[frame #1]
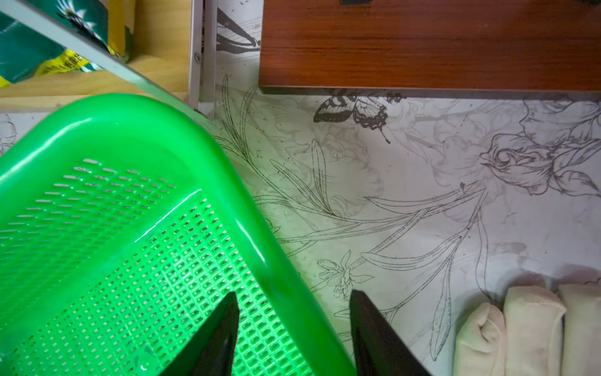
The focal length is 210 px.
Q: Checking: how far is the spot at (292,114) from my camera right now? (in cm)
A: 18.8
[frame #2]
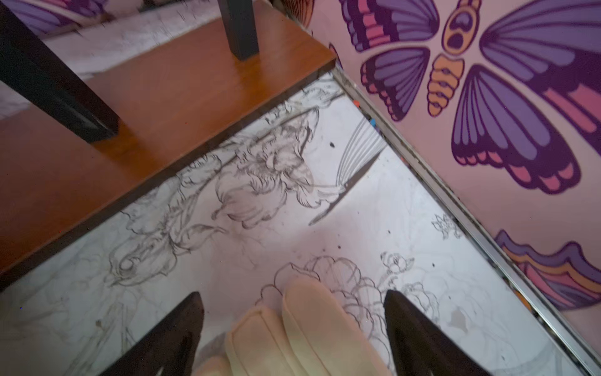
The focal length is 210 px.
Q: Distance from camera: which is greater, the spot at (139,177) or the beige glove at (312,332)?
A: spot at (139,177)
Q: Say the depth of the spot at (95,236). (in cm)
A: 17.3
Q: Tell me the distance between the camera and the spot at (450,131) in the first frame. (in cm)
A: 17.3
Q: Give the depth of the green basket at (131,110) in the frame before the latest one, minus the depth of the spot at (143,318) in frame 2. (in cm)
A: -5.4
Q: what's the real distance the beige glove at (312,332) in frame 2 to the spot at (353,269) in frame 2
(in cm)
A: 5.3
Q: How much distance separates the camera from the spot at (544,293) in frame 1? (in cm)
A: 15.0
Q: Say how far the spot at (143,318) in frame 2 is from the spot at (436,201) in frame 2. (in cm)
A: 24.5
